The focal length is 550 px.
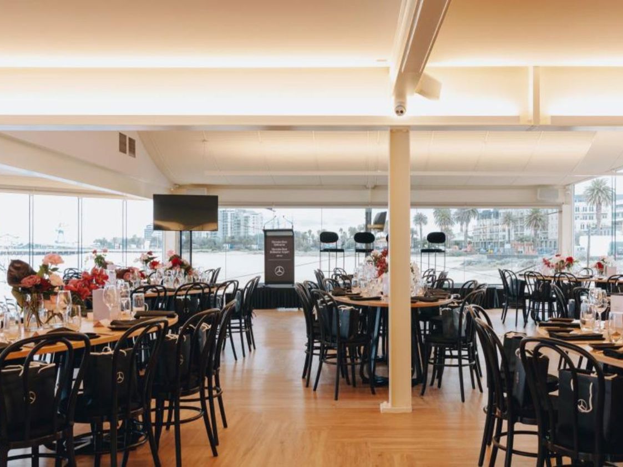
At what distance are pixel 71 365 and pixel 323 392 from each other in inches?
119

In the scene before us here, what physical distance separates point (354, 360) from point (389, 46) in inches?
132

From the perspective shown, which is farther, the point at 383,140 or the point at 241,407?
the point at 383,140

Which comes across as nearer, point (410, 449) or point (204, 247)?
point (410, 449)

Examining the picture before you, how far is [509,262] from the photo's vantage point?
13166 millimetres

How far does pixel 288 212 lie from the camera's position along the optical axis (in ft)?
43.1

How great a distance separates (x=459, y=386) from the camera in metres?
5.69

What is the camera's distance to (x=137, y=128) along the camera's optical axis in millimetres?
5051

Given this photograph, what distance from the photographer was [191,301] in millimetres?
7516

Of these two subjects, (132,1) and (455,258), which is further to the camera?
(455,258)

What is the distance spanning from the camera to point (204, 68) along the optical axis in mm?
5018

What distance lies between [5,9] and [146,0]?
0.99m

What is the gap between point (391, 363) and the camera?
5028mm

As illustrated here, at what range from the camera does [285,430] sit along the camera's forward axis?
441 centimetres

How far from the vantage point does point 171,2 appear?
11.9 feet

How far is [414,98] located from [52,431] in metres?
3.76

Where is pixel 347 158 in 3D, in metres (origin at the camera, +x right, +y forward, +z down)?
(0.71, 10.83, -1.49)

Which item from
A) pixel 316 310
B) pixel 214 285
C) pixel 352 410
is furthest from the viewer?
pixel 214 285

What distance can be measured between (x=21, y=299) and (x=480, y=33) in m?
3.80

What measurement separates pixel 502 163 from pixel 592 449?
29.4 feet

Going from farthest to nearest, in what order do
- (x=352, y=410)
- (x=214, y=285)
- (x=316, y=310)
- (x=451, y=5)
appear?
(x=214, y=285) > (x=316, y=310) > (x=352, y=410) > (x=451, y=5)

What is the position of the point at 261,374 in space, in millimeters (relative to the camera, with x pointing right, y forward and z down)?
(-578, 6294, 1615)

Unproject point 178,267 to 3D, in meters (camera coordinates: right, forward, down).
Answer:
(-2.03, 8.47, 0.52)
